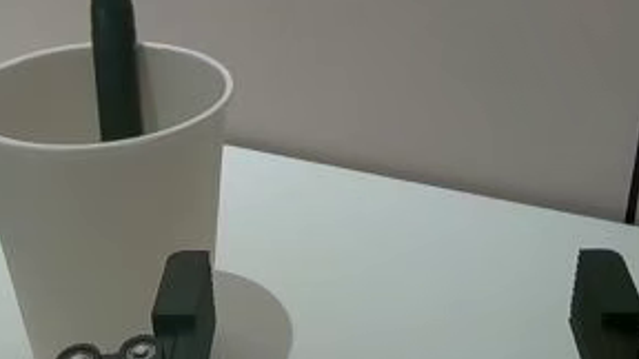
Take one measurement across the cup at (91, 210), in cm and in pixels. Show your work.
Real span ~ 7.3 cm
Endpoints: (1, 239), (221, 170)
Apparent span = sqrt((221 - 1)**2 + (239 - 170)**2) = 231 px
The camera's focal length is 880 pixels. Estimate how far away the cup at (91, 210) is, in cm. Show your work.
Distance = focal length * real span / apparent span = 880 * 7.3 / 231 = 27.8 cm
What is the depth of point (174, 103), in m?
0.32
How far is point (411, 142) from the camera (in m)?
0.47
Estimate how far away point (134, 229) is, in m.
0.27
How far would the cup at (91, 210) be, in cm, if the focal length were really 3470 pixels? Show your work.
Distance = focal length * real span / apparent span = 3470 * 7.3 / 231 = 109.7 cm
